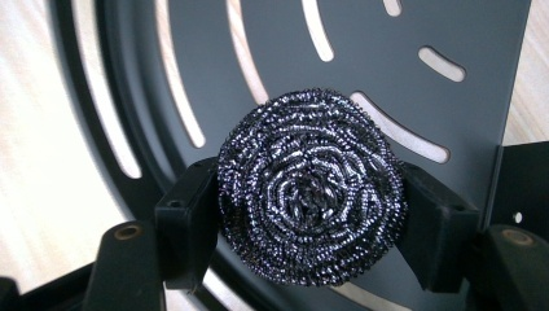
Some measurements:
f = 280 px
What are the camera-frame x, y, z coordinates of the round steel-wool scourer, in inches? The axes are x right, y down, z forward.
[0.3, 0.4, 2.4]
